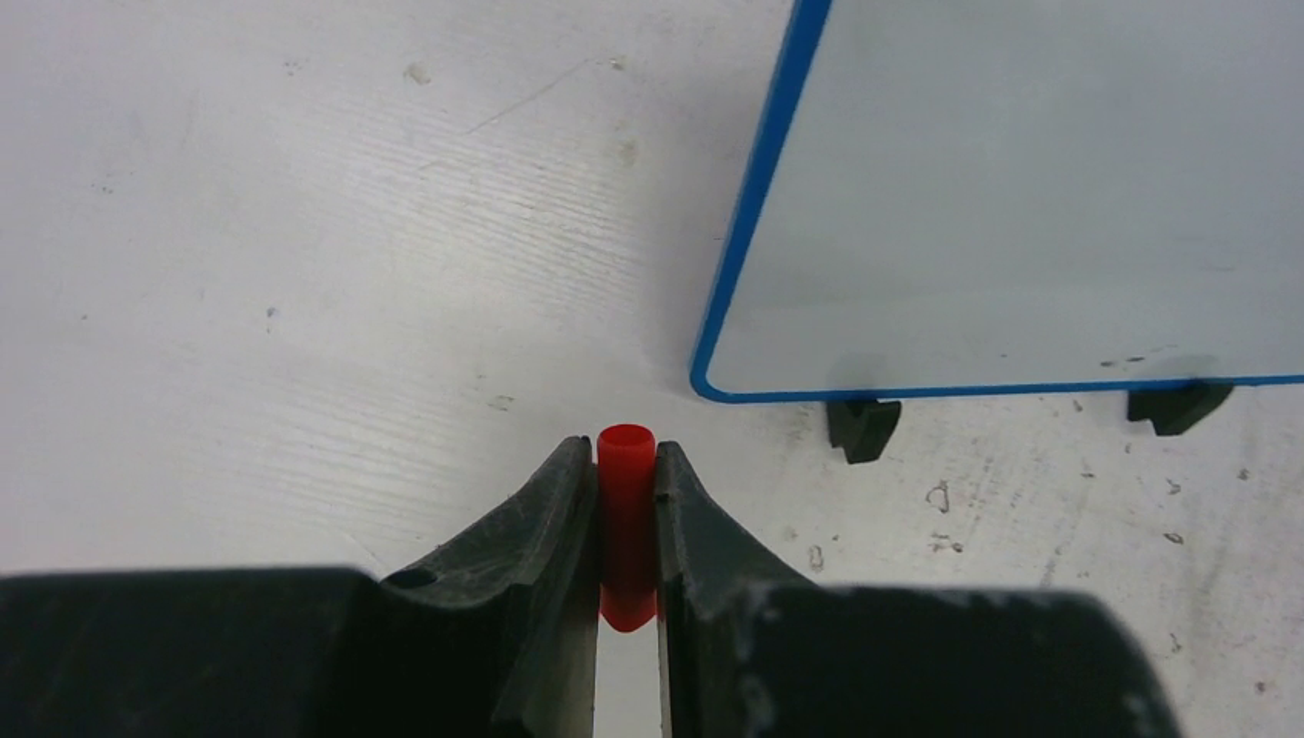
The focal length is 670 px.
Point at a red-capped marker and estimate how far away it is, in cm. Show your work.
Position in the image: (626, 442)
Endpoints: (626, 425), (626, 631)
Span in pixels = 631 - 425 = 206 px
Physical span ≈ 4.1 cm
Depth = focal length × physical span / span in pixels = 670 × 4.1 / 206 = 13.3 cm
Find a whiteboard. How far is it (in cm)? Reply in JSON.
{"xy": [1017, 229], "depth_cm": 17.5}
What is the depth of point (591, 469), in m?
0.122
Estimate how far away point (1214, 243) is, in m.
0.188
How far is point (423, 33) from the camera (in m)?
0.231
